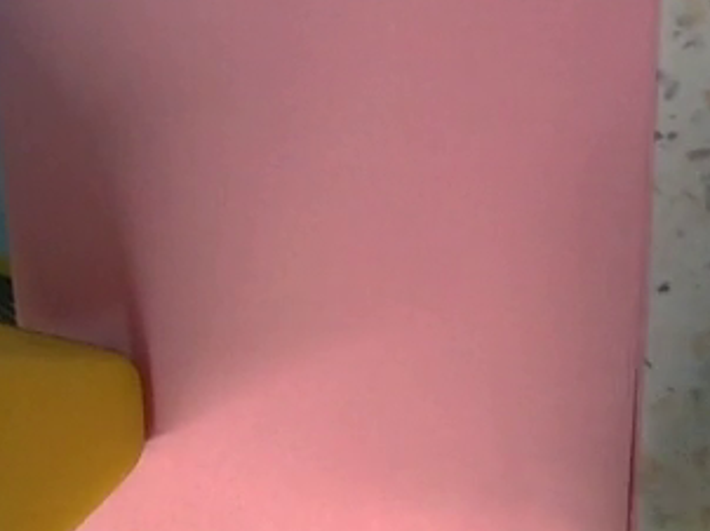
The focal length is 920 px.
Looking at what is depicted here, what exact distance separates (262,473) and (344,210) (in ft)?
0.14

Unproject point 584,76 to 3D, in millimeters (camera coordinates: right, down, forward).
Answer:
(24, -20, 94)

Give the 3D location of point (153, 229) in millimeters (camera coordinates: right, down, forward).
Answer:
(-28, -5, 138)

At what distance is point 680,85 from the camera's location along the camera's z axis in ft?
0.29

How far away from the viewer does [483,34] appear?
10.0 cm

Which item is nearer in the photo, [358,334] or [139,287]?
[358,334]

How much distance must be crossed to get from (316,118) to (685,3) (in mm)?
48

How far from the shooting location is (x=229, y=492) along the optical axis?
5.43 inches

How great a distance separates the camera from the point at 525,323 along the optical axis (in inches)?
4.06

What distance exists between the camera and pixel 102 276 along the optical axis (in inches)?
5.78

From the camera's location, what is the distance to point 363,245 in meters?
0.12

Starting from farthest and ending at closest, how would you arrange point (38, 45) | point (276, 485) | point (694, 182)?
point (38, 45)
point (276, 485)
point (694, 182)

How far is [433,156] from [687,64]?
31 millimetres

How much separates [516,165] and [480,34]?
0.01 m

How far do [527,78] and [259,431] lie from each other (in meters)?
0.06

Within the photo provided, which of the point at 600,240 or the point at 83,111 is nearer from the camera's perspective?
the point at 600,240

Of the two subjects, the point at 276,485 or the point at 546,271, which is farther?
the point at 276,485

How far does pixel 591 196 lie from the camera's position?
96mm

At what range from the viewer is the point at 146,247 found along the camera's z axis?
14.0 cm

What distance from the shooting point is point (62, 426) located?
117 mm

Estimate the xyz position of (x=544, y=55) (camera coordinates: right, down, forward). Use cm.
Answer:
(2.0, -2.2, 9.6)

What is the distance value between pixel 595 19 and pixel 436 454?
5.5 cm

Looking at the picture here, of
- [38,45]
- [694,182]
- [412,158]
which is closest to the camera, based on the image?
[694,182]
